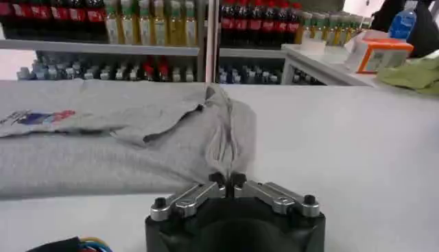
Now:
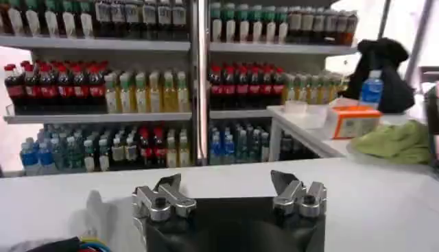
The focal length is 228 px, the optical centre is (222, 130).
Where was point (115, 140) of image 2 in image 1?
[117, 75]
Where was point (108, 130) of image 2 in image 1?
[109, 65]
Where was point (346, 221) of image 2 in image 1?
[386, 134]
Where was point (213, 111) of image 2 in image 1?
[222, 48]
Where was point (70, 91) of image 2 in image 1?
[65, 14]
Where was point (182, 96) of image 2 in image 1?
[189, 28]
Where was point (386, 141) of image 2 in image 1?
[420, 71]
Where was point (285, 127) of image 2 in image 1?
[299, 65]
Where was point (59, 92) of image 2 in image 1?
[52, 13]
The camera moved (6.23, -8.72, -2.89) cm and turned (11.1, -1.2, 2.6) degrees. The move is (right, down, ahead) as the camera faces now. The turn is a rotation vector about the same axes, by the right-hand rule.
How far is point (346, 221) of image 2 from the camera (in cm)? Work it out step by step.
Match in image 1: (386, 134)
Lens distortion: small
Without the rotation = (386, 134) rotated by (-11.1, 1.2, -2.6) degrees = (398, 171)
Shift in x = 398 - 346 = 52 px
Pixels from centre = 398 - 222 = 176 px
Depth = (focal length * move right - pixels from centre * move ahead) / shift = (228 * 6.23 - 176 * (-2.89)) / 52 = (1420.44 - (-508.64)) / 52 = 1929.08 / 52 = 37.1 cm
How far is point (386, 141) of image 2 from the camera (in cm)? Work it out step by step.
Match in image 1: (420, 71)
Lens distortion: small
Without the rotation = (420, 71) rotated by (-11.1, 1.2, -2.6) degrees = (420, 107)
Shift in x = 420 - 386 = 34 px
Pixels from centre = 420 - 222 = 198 px
Depth = (focal length * move right - pixels from centre * move ahead) / shift = (228 * 6.23 - 198 * (-2.89)) / 34 = (1420.44 - (-572.22)) / 34 = 1992.66 / 34 = 58.6 cm
